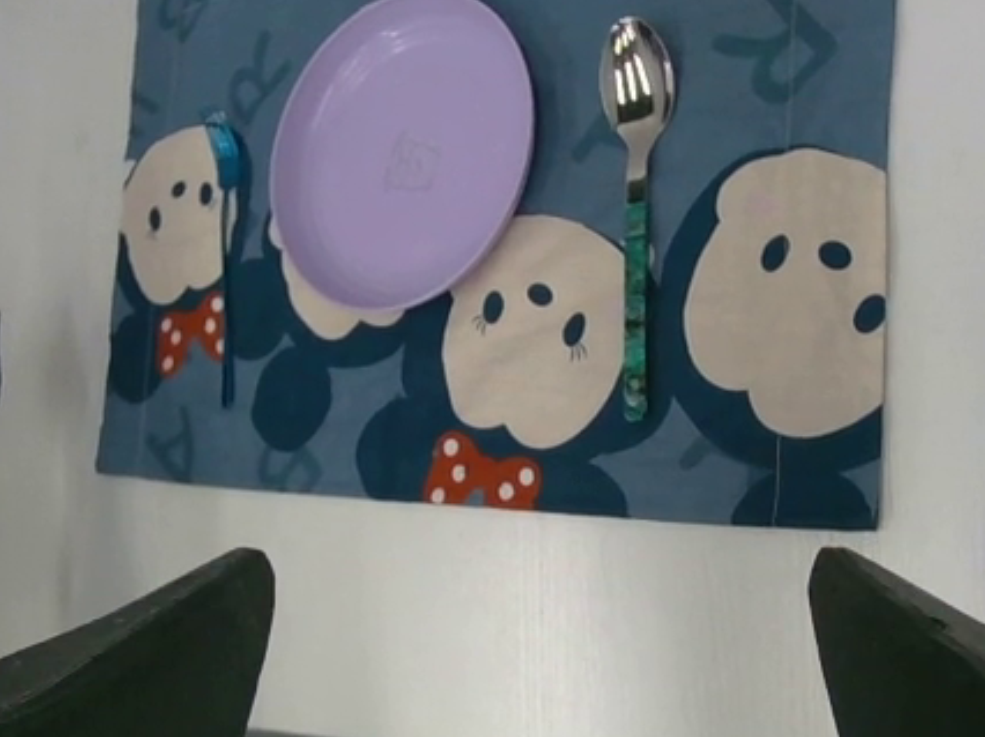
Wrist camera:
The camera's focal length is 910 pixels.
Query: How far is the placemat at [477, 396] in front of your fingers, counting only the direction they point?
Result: 28.1 centimeters.
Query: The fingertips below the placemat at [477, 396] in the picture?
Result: Yes.
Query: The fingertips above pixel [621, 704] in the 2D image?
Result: Yes.
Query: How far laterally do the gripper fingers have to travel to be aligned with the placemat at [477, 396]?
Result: Left: 4.5 centimeters.
